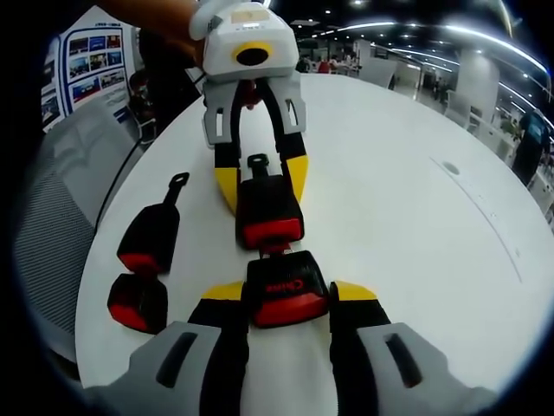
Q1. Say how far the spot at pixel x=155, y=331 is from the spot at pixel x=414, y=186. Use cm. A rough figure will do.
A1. 33 cm

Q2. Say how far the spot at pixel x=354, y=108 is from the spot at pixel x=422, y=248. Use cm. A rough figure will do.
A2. 47 cm

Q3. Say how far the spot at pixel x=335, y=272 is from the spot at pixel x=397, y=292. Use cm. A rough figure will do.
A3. 6 cm

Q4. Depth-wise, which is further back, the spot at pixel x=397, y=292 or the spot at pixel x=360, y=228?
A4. the spot at pixel x=360, y=228

